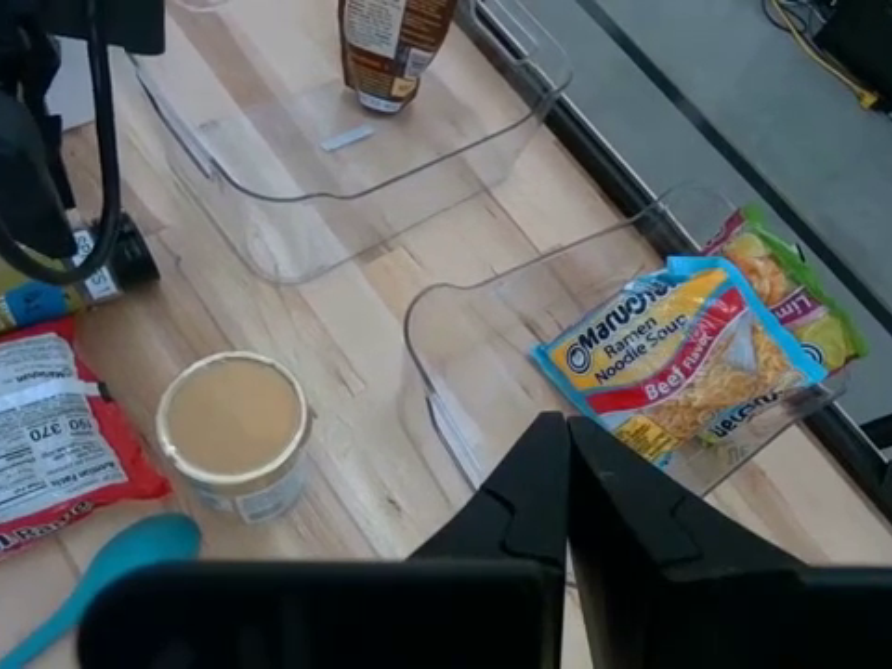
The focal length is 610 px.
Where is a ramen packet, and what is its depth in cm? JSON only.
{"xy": [682, 350], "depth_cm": 36.5}
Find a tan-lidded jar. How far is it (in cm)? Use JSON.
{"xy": [233, 415], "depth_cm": 25.2}
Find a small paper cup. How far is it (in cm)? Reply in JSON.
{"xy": [257, 493], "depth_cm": 26.1}
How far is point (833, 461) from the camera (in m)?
0.473
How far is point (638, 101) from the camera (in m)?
2.067
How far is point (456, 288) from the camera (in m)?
0.439
